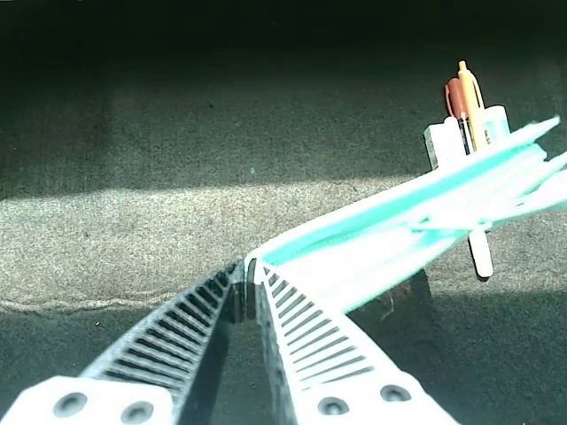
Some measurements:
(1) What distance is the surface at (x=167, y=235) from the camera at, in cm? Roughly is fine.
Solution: Roughly 30 cm from the viewpoint.
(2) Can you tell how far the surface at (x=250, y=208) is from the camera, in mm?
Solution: 306 mm from the camera.
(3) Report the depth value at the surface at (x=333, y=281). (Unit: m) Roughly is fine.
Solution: It's roughly 0.17 m from the lens.
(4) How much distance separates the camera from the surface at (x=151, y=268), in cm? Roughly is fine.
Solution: I'd estimate 30 cm.
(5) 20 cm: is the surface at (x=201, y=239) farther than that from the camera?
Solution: yes
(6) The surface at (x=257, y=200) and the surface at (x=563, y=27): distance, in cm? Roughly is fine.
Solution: They're about 29 cm apart.
